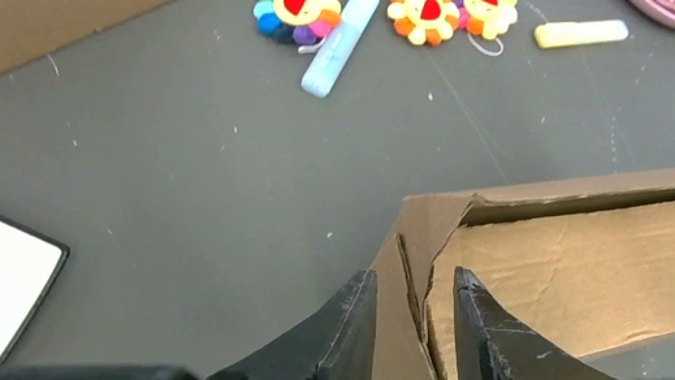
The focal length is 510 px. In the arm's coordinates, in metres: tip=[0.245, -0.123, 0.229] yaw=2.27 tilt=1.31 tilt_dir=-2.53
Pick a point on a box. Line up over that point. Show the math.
Box: pixel (613, 262)
Spot straight below the gripper: (312, 373)
Error right in the image ≈ 0.102 m
Error up in the image ≈ 0.029 m
Image right, in the arm's axes = (cos(yaw), sin(yaw)) = (cos(2.27), sin(2.27)) = (-0.644, 0.765)
Image up, in the arm's axes = (-sin(yaw), cos(yaw)) = (-0.765, -0.644)
Move = error right × image right + error up × image up = 0.102 × (-0.644, 0.765) + 0.029 × (-0.765, -0.644) = (-0.088, 0.059) m
New position = tip + move = (0.245, -0.123) + (-0.088, 0.059) = (0.157, -0.064) m
Length of the move = √((-0.088)² + 0.059²) = 0.106 m
Already lined up (within 0.02 m)? 0.106 ≥ 0.02, so no
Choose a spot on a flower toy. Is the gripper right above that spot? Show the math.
Flower toy: pixel (424, 14)
Spot straight below the gripper: (312, 373)
Error right in the image ≈ 0.070 m
Error up in the image ≈ 0.310 m
Image right, in the arm's axes = (cos(yaw), sin(yaw)) = (cos(2.27), sin(2.27)) = (-0.644, 0.765)
Image up, in the arm's axes = (-sin(yaw), cos(yaw)) = (-0.765, -0.644)
Move = error right × image right + error up × image up = 0.070 × (-0.644, 0.765) + 0.310 × (-0.765, -0.644) = (-0.282, -0.146) m
New position = tip + move = (0.245, -0.123) + (-0.282, -0.146) = (-0.037, -0.269) m
Length of the move = √((-0.282)² + (-0.146)²) = 0.318 m
Lined up (within 0.02 m)? 0.318 ≥ 0.02, so no
